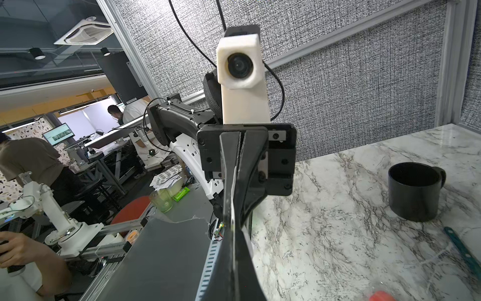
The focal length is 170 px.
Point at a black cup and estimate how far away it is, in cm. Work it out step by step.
Position in the image: (413, 193)
Endpoints: (406, 219), (419, 163)
Span in the image = √((419 - 406)² + (219 - 163)²) = 57 px
Physical span ≈ 12.8 cm
Distance = focal length · physical span / span in the image = 170 · 12.8 / 57 = 38.2 cm
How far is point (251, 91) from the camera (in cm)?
14.1
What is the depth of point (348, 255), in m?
0.384
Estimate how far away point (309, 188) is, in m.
0.593
